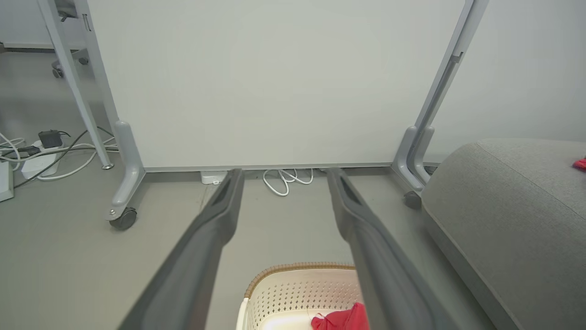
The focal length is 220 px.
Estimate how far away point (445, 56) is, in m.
0.69
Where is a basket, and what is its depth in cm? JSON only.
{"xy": [302, 290], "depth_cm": 44.6}
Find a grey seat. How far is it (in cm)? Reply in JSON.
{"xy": [503, 198], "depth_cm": 43.3}
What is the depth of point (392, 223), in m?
0.73
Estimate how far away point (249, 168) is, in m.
0.79
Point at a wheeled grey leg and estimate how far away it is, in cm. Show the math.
Location: (116, 213)
Opposite edges: (121, 228), (131, 131)
Size in pixels = sqrt((131 - 121)**2 + (228 - 131)**2) = 98 px
Physical size ~ 28.0 cm
Distance = focal length * physical size / size in pixels = 220 * 28.0 / 98 = 62.9 cm
